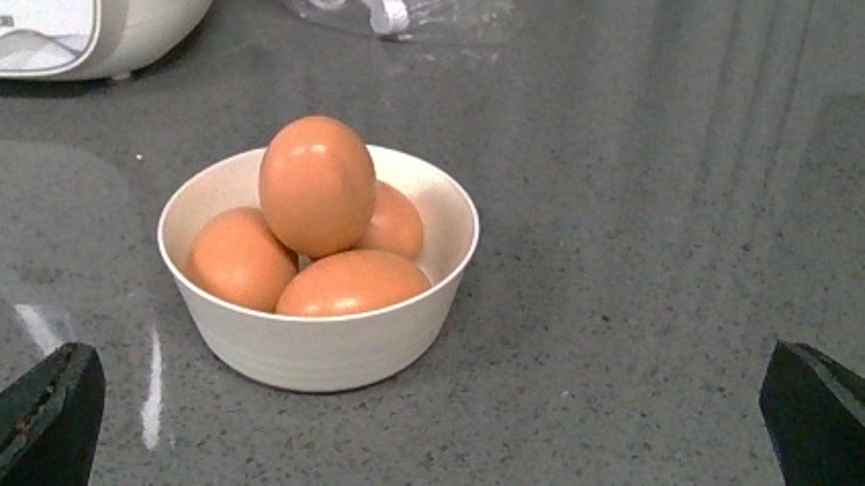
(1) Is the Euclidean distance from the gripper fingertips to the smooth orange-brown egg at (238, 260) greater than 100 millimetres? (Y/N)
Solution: Y.
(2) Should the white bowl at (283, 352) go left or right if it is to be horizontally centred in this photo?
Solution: right
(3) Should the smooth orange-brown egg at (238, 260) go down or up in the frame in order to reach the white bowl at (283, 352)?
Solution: down
